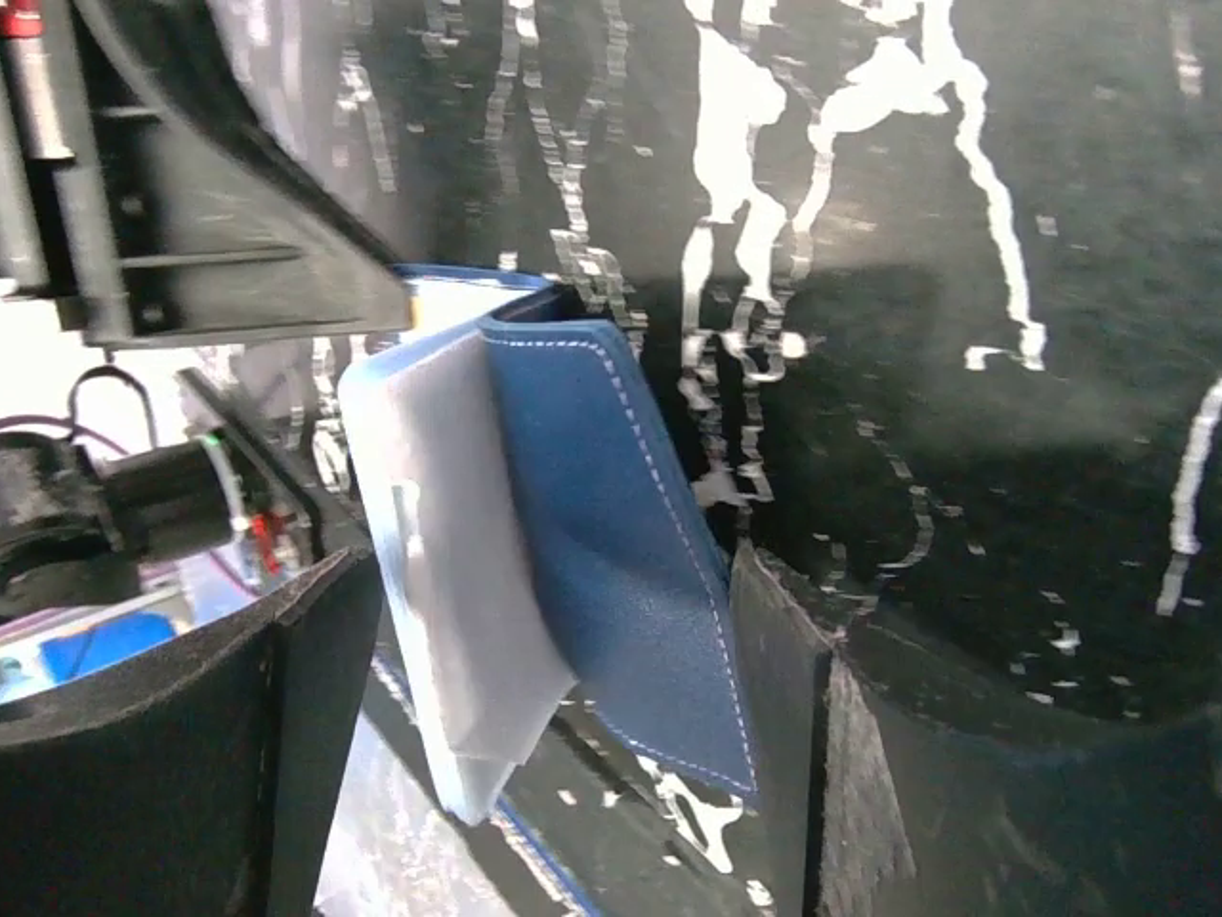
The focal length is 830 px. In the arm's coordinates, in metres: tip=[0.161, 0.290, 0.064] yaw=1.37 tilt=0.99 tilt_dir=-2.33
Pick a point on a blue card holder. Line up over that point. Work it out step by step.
Blue card holder: at (629, 564)
Spot straight below the gripper: (647, 527)
Gap right in the picture: about -0.005 m
Gap up in the picture: about -0.010 m
Picture right, in the arm's axes = (cos(yaw), sin(yaw)) = (cos(1.37), sin(1.37)) = (0.199, 0.980)
Picture up, in the arm's axes = (-sin(yaw), cos(yaw)) = (-0.980, 0.199)
Move = gap right * picture right + gap up * picture up = -0.005 * (0.199, 0.980) + (-0.010) * (-0.980, 0.199) = (0.009, -0.007) m
Goal = tip + move = (0.161, 0.290) + (0.009, -0.007) = (0.170, 0.283) m
Length of the move = sqrt(0.009^2 + (-0.007)^2) = 0.011 m
Already lined up (within 0.02 m)? 0.011 < 0.02, so yes
